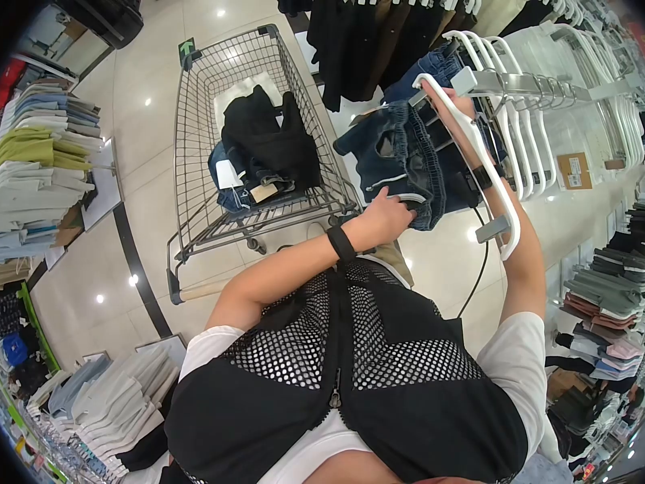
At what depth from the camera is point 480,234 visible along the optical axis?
301 millimetres

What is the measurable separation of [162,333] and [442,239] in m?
1.99

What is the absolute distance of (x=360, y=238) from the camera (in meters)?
0.40

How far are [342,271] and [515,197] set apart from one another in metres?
0.33

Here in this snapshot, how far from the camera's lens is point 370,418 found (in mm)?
165

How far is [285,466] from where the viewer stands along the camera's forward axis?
13.0 centimetres

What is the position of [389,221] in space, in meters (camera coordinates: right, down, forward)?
(0.115, -0.036, 0.416)

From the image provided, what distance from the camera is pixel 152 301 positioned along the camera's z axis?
4.674 ft

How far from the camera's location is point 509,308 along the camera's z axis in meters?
0.29

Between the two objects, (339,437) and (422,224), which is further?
(422,224)

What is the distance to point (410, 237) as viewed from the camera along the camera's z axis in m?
1.39

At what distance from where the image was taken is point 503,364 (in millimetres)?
213

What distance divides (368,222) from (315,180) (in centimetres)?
46.8

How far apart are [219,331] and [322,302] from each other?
0.497 ft

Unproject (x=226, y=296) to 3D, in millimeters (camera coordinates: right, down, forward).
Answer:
(-153, 86, 366)

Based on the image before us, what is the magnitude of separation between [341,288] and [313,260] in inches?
2.42

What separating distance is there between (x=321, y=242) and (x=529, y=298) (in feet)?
1.15

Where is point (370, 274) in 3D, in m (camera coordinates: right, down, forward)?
(0.086, 0.059, 0.435)

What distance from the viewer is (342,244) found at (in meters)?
0.40
